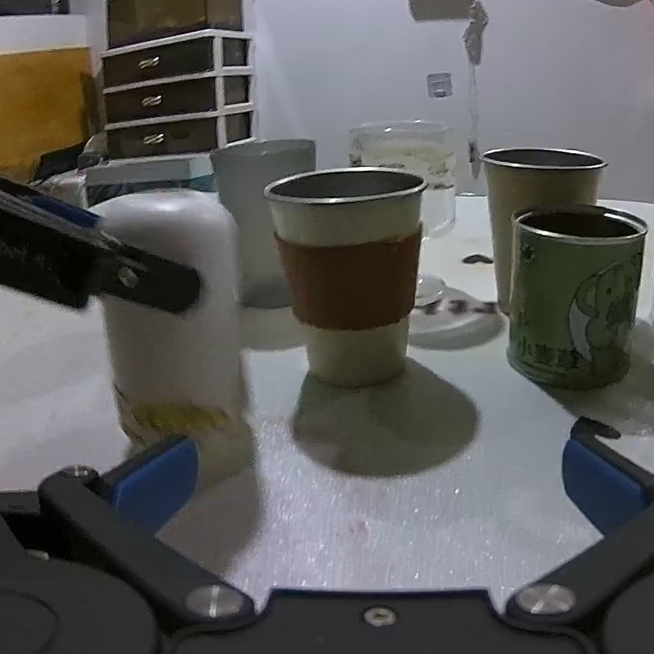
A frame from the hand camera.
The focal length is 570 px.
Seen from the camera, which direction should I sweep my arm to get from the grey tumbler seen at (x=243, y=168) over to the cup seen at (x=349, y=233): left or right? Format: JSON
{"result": "right"}
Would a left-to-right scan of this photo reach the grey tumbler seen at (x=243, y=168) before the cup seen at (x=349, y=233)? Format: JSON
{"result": "yes"}
